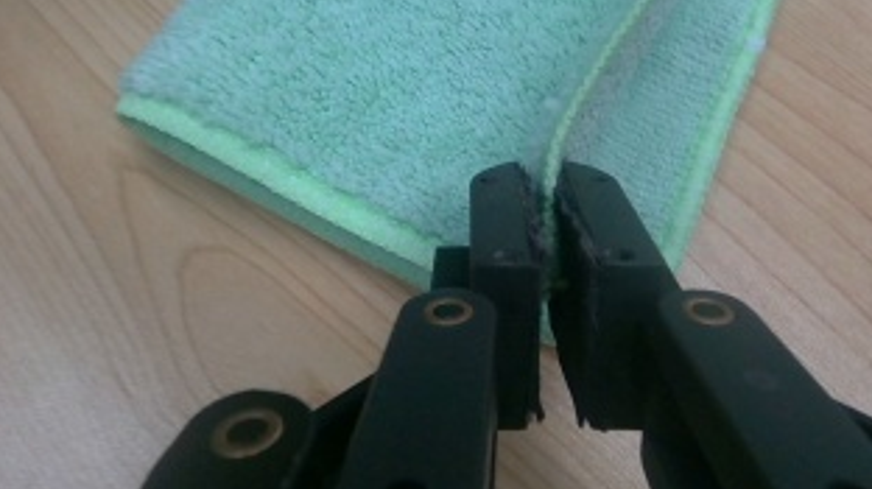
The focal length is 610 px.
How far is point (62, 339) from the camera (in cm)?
12.5
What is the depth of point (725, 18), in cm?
14.8
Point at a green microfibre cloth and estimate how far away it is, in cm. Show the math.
Pixel: (476, 6)
Edges: (135, 64), (753, 64)
Size in pixels = 753 − 135 = 618 px
Actual size ≈ 14.9 cm
Depth = focal length × actual size ÷ size in pixels = 610 × 14.9 ÷ 618 = 14.7 cm
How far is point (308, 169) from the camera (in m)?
0.14
